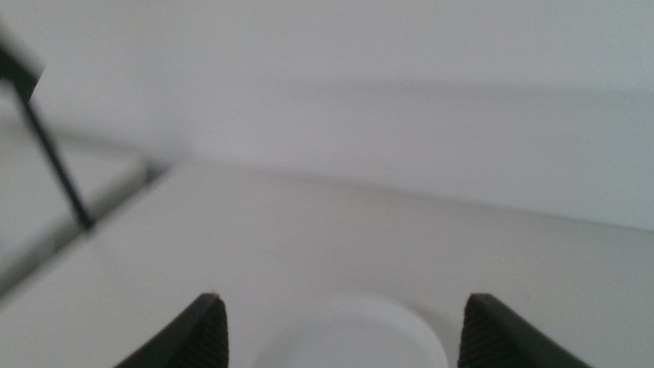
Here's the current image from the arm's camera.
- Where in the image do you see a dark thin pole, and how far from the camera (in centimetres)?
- 52,157, 73.9 cm
